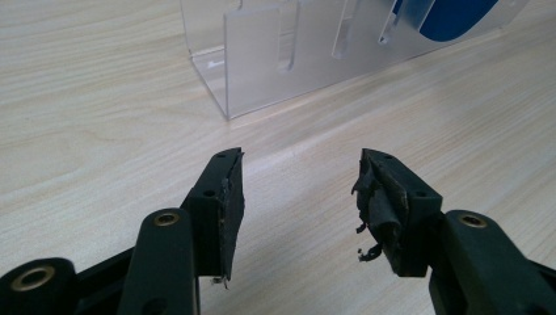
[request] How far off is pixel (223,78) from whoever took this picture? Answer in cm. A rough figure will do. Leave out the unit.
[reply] 19
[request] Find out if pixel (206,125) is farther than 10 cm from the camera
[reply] yes
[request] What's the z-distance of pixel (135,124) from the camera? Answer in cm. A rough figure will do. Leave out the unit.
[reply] 16
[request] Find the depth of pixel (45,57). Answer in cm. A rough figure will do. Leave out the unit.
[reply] 18
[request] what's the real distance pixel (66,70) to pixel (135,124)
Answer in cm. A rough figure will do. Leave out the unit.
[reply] 7
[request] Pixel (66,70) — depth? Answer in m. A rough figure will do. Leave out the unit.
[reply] 0.18
